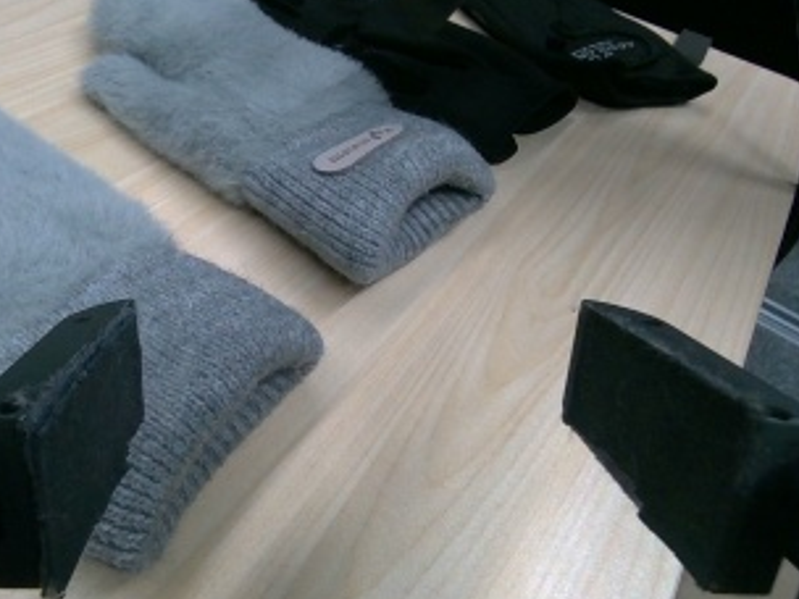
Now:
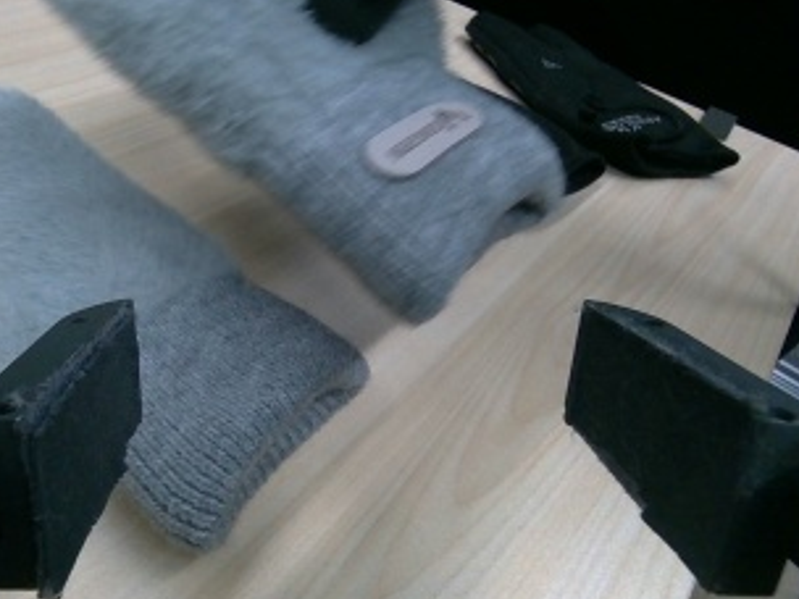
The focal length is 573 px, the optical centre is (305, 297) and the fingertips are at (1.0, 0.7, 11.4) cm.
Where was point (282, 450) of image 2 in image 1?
[226, 443]
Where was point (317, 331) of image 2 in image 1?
[259, 304]
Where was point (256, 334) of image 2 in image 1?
[187, 313]
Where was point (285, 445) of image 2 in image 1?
[229, 437]
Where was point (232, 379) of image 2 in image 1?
[160, 368]
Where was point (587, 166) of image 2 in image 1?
[556, 100]
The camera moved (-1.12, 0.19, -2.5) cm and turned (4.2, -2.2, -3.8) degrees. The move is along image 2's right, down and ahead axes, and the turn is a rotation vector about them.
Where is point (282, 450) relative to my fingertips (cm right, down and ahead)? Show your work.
Match in image 1: (226, 443)
Lens distortion: small
With the camera's turn undone = (226, 443) rotated by (-4.2, 2.2, 3.8) degrees = (236, 483)
Shift in x = 236 - 282 = -46 px
Pixels from centre = 236 - 305 = -69 px
Depth = (focal length · move right - pixels from centre · move ahead) / shift = (573 · (-1.12) - (-69) · (-2.5)) / (-46) = (-641.76 - 172.5) / (-46) = -814.26 / (-46) = 17.7 cm
Right of the camera = (x - centre x) · depth / focal length = (282 - 305) · 17.7 / 573 = -0.7 cm
Down from the camera = (y - centre y) · depth / focal length = (450 - 297) · 17.7 / 573 = 4.7 cm
From the fingertips = (right, down, depth) - fingertips = (-0.7, 4.7, 17.7) - (1.0, 0.7, 11.4) = (-1.7, 4.0, 6.3) cm
If I closed now, would that point be between the fingertips? no
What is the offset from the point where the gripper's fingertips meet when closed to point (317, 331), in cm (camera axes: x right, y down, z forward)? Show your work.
Match in image 1: (259, 304)
Lens distortion: small
With the camera's turn undone = (259, 304) rotated by (-4.2, 2.2, 3.8) degrees = (279, 344)
Shift in x = 279 - 317 = -38 px
Pixels from centre = 279 - 305 = -26 px
Depth = (focal length · move right - pixels from centre · move ahead) / shift = (573 · (-1.12) - (-26) · (-2.5)) / (-38) = (-641.76 - 65) / (-38) = -706.76 / (-38) = 18.6 cm
Right of the camera = (x - centre x) · depth / focal length = (317 - 305) · 18.6 / 573 = 0.4 cm
Down from the camera = (y - centre y) · depth / focal length = (331 - 297) · 18.6 / 573 = 1.1 cm
From the fingertips = (right, down, depth) - fingertips = (0.4, 1.1, 18.6) - (1.0, 0.7, 11.4) = (-0.6, 0.4, 7.2) cm
If I closed now, would that point be between the fingertips? no
